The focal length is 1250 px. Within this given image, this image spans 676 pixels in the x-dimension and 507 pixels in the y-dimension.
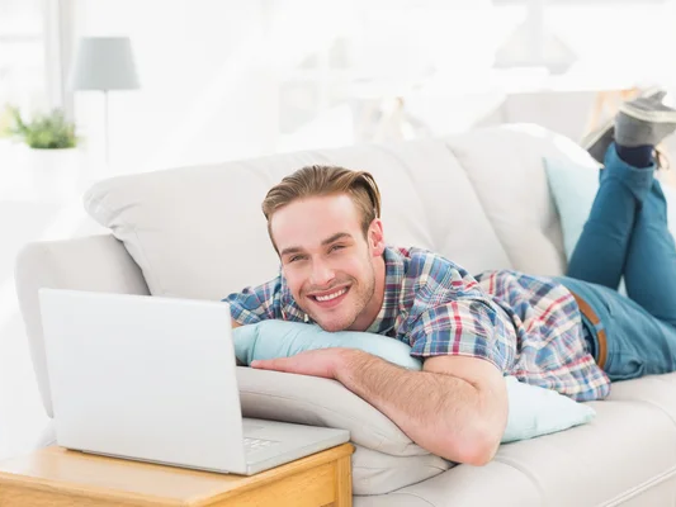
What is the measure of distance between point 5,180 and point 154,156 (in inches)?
40.4

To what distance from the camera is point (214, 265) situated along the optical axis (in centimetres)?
258

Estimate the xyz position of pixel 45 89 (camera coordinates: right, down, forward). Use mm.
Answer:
(-1418, -795, 6060)

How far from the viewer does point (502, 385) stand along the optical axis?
6.89 feet

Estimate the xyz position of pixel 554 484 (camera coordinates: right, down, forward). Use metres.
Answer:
(0.38, 0.41, 2.20)

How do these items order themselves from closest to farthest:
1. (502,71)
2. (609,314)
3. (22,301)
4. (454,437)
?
(454,437), (22,301), (609,314), (502,71)

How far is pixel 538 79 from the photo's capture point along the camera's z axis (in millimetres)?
6399

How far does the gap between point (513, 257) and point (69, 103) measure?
3340mm

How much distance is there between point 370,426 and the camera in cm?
198

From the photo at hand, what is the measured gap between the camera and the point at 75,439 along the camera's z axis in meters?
2.03

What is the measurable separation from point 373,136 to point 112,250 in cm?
383

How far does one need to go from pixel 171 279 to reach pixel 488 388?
0.75m

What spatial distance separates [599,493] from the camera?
7.59 ft

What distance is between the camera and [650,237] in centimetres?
335

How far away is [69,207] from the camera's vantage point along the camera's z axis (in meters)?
4.45

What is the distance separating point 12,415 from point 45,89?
296 centimetres

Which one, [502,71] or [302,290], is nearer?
[302,290]

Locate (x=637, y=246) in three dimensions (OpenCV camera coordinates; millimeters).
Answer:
(804, -19, 3357)

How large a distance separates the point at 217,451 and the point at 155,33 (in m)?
4.79

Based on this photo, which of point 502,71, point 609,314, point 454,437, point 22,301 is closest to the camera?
point 454,437

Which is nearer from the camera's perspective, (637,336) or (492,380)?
(492,380)

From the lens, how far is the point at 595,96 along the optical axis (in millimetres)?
4672

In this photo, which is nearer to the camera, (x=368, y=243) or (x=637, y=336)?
(x=368, y=243)
